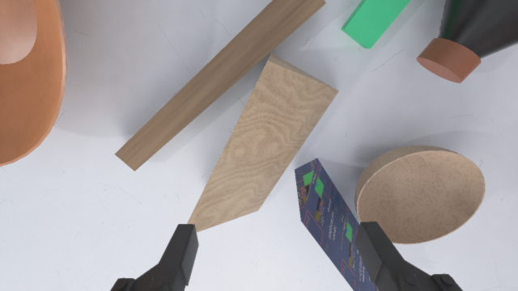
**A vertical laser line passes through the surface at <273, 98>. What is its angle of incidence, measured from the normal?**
47 degrees.

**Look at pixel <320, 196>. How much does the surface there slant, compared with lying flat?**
70 degrees.

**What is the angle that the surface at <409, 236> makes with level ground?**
81 degrees.

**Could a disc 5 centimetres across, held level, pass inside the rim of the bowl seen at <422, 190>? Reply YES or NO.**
YES.

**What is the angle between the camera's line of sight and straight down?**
26 degrees.

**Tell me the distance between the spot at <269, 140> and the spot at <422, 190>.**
16 centimetres.

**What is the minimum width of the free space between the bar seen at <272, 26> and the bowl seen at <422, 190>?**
12 centimetres.

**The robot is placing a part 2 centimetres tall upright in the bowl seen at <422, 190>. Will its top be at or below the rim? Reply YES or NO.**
YES.

